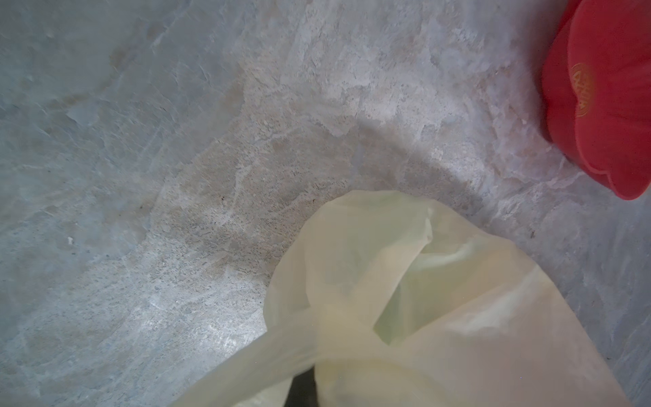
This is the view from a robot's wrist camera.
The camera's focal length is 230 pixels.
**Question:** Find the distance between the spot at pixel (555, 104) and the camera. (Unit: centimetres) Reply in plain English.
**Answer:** Close to 24cm.

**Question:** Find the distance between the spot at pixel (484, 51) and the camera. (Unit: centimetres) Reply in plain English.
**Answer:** The camera is 23cm from the spot at pixel (484, 51).

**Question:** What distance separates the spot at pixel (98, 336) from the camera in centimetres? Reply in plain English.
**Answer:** About 16cm.

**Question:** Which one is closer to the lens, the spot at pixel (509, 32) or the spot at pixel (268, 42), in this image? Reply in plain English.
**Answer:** Looks like the spot at pixel (268, 42).

